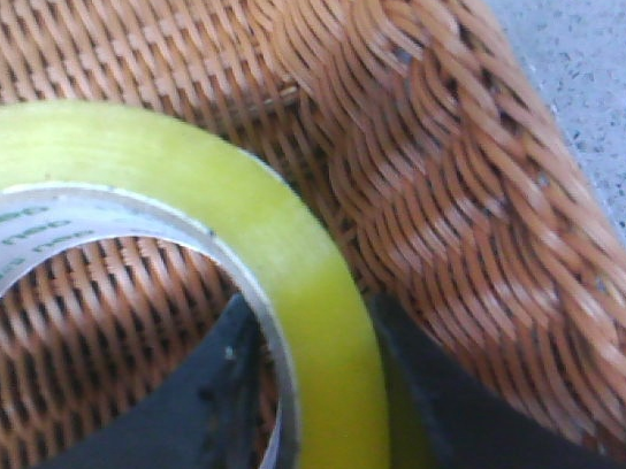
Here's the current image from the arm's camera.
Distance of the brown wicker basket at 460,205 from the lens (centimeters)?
I'd estimate 13.0 centimeters.
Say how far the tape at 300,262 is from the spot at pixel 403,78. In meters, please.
About 0.060 meters apart.
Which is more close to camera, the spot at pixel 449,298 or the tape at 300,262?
Closer: the tape at 300,262
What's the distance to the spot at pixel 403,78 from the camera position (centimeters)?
13.3 centimeters from the camera.
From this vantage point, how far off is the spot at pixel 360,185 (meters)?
0.159 meters from the camera.
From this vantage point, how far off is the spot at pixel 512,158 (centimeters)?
Approximately 11.3 centimeters.
